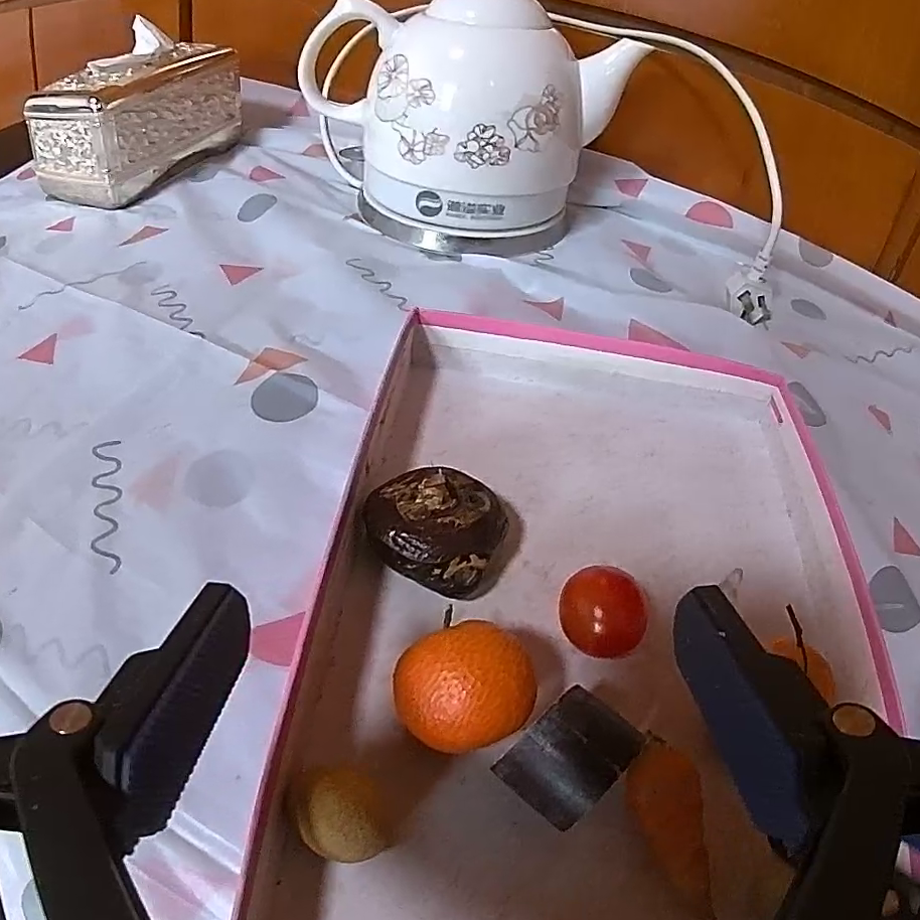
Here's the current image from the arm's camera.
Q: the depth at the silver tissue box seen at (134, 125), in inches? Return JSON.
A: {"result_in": 15.2}
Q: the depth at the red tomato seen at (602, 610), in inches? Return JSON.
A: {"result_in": 7.1}
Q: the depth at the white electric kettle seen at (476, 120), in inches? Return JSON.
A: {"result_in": 13.2}
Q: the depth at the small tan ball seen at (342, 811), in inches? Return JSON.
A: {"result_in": 5.0}
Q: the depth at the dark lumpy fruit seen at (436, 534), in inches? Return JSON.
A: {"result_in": 7.6}
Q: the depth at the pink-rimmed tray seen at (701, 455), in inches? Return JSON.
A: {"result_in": 10.6}
